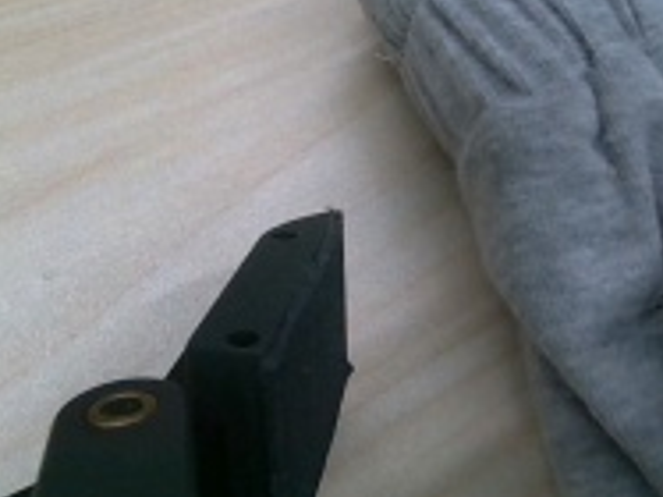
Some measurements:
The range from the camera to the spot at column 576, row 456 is 0.10 m.
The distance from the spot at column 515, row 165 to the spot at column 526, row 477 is 0.05 m.
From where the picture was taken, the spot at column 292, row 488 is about 0.07 m away.
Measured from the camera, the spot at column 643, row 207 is 0.10 m away.
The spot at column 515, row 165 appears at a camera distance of 0.10 m.
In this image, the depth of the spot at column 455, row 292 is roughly 0.13 m.
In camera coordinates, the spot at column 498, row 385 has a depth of 0.12 m.
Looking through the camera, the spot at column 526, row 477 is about 0.11 m away.
